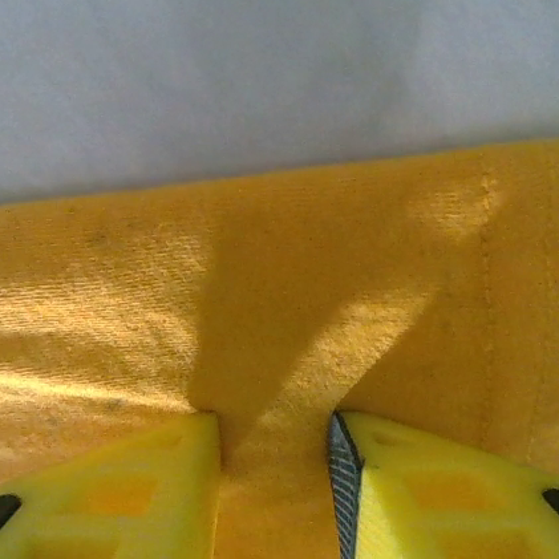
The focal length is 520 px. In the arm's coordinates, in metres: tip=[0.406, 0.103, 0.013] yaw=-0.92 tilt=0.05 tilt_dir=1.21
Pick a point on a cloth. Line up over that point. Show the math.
Cloth: pixel (466, 296)
Going straight down, the gripper lands at: (278, 438)
Offset right in the picture ~ 0.029 m
Offset up in the picture ~ 0.030 m
Picture right, in the arm's axes = (cos(yaw), sin(yaw)) = (cos(-0.92), sin(-0.92)) = (0.606, -0.796)
Picture up, in the arm's axes = (-sin(yaw), cos(yaw)) = (0.796, 0.606)
Move = offset right * picture right + offset up * picture up = 0.029 * (0.606, -0.796) + 0.030 * (0.796, 0.606) = (0.041, -0.005) m
Target = tip + move = (0.406, 0.103) + (0.041, -0.005) = (0.447, 0.098) m
Distance to move = sqrt(0.041**2 + (-0.005)**2) = 0.041 m
Already lined up (within 0.02 m)? 0.041 >= 0.02, so no
